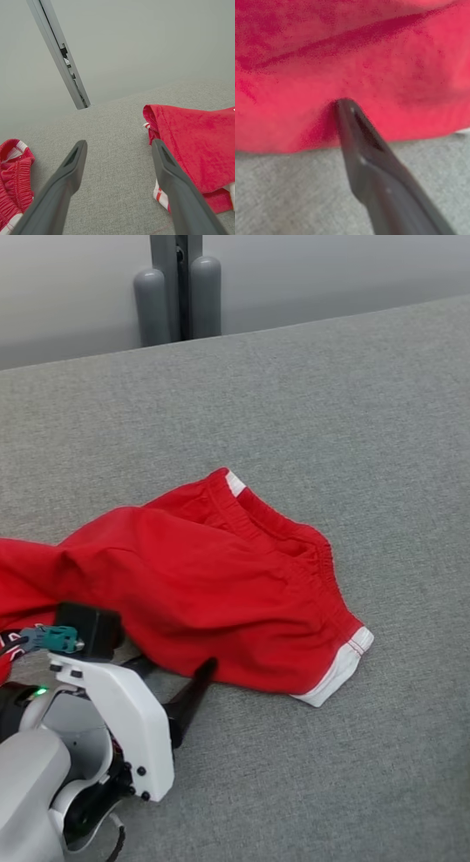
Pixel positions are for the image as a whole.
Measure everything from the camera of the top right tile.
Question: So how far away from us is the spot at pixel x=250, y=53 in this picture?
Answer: Its depth is about 0.083 m.

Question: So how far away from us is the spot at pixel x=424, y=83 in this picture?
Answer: Its depth is about 0.126 m.

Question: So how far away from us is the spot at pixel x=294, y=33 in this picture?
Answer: Its depth is about 0.083 m.

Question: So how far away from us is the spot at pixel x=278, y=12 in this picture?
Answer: Its depth is about 0.077 m.

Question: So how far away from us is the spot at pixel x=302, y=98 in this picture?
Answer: Its depth is about 0.099 m.

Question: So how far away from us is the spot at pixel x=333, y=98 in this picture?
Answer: Its depth is about 0.107 m.

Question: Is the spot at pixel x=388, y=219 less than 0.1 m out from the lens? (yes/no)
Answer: Yes.

